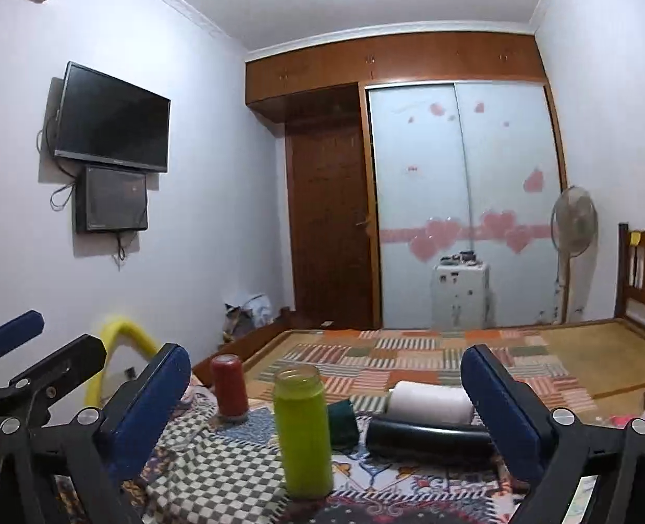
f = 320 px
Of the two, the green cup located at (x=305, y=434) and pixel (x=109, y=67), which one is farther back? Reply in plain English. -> My answer is pixel (x=109, y=67).
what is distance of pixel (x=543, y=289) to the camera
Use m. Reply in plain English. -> Pixel (x=543, y=289) sits about 1.97m away.
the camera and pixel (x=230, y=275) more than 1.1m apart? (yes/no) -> Yes.
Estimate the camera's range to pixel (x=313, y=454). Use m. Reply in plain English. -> Close to 0.32m.
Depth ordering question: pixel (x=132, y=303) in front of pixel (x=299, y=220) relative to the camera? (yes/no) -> Yes.
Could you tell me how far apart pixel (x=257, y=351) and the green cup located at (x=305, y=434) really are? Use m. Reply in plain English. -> Estimated: 1.11m.
